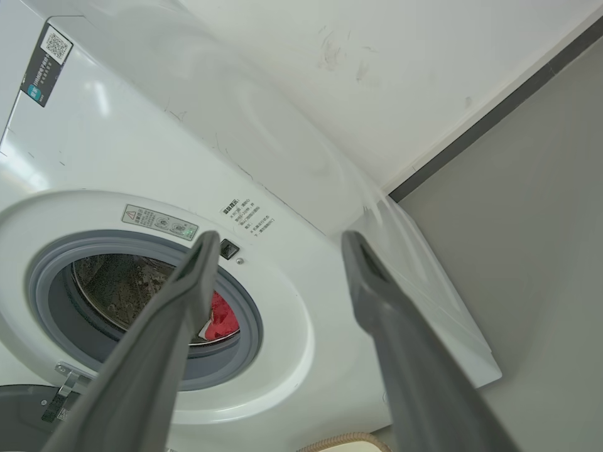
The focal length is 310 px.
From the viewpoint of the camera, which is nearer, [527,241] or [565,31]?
[527,241]

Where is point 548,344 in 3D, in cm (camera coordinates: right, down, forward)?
(38.0, 18.3, 49.4)

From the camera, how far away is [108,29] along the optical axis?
273 mm

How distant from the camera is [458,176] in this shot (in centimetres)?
87.6

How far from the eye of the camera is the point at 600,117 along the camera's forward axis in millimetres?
650

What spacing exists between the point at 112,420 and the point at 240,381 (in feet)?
1.723

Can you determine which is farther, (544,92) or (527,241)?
(544,92)

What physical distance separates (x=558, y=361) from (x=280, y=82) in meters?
0.816

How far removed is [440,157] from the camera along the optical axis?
932 millimetres

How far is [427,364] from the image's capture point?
6.8cm

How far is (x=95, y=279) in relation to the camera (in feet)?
1.942

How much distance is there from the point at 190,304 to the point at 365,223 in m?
0.433

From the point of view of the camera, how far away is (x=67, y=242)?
1.153 feet

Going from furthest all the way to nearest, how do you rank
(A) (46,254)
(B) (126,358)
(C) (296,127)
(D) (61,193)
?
1. (C) (296,127)
2. (A) (46,254)
3. (D) (61,193)
4. (B) (126,358)

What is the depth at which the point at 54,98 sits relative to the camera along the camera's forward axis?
0.246 meters

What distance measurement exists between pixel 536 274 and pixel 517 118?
0.468 metres

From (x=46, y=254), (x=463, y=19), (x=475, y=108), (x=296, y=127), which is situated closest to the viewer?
(x=46, y=254)

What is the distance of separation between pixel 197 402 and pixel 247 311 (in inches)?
10.93

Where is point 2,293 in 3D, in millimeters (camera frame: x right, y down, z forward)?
(-427, 97, 400)

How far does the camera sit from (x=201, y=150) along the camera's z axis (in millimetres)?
274

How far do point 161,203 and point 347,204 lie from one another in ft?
0.918

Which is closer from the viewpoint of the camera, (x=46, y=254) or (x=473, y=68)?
(x=46, y=254)

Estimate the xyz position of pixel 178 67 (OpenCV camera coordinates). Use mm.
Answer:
(-141, -183, 342)
